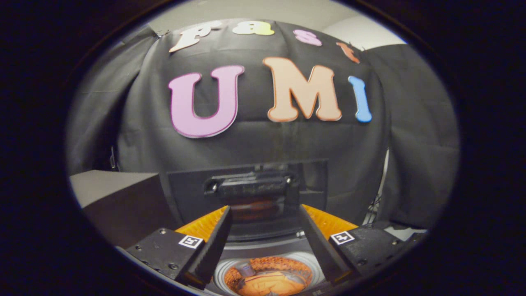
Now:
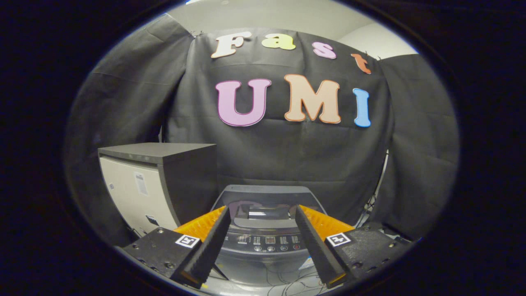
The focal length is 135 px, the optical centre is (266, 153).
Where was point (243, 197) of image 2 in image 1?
hidden
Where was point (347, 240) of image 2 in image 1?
on the gripper
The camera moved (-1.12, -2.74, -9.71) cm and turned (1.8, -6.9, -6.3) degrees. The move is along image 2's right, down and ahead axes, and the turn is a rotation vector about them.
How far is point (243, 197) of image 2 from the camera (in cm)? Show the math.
Match in image 1: hidden, so can't triangulate
Depth ≈ 46.4 cm
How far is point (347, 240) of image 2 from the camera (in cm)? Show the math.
Match in image 1: it moves with the camera, so can't triangulate
Depth ≈ 5.7 cm
